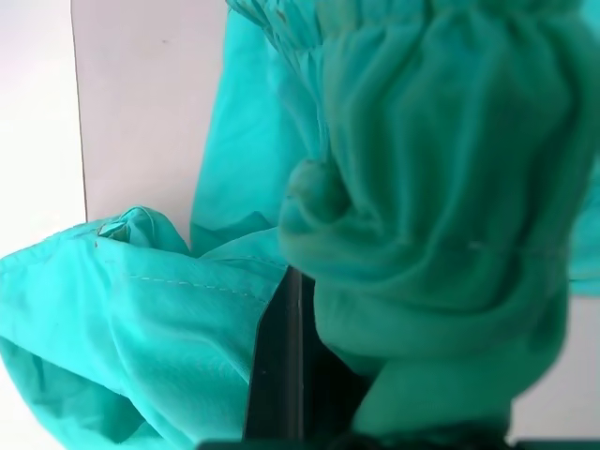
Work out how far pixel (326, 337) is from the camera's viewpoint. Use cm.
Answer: About 6.4 centimetres from the camera.
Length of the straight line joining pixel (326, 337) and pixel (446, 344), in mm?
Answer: Close to 20 millimetres.
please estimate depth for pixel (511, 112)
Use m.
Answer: Maybe 0.075 metres.
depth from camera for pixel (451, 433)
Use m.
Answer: That's 0.057 metres.
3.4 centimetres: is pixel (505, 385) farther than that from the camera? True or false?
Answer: True
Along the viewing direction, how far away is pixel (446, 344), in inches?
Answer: I'd say 2.5 inches.
